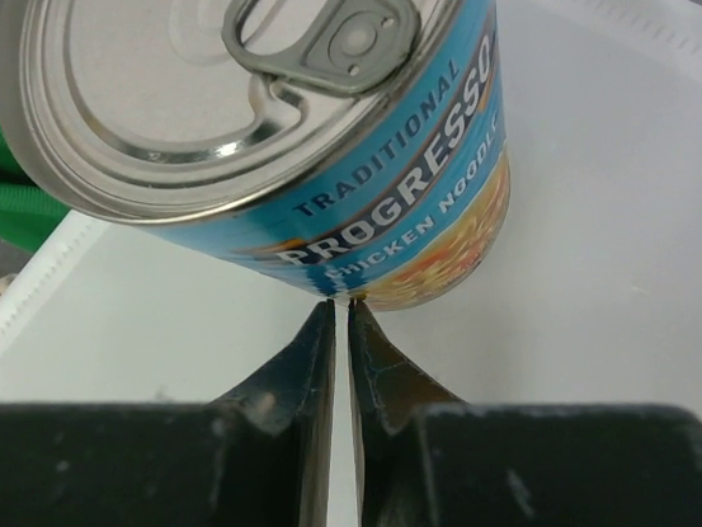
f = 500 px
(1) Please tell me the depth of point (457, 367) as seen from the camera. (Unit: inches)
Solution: Close to 6.2 in.
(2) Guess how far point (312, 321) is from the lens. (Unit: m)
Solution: Roughly 0.126 m.
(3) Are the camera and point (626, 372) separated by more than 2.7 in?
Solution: yes
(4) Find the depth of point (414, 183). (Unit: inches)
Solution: Roughly 3.4 in from the viewpoint.
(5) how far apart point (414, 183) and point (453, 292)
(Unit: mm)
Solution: Just about 82 mm.
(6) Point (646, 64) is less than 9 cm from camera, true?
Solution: no
